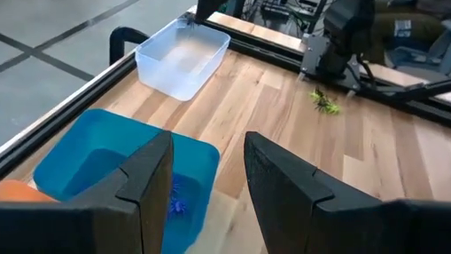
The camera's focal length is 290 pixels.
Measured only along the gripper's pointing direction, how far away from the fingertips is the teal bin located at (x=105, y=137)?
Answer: That'd be 10.3 inches.
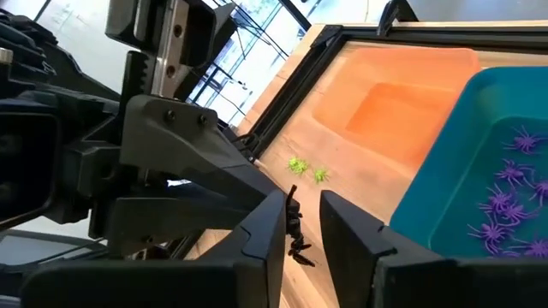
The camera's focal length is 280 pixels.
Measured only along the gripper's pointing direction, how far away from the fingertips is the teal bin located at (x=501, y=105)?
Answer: That'd be 6.9 inches.
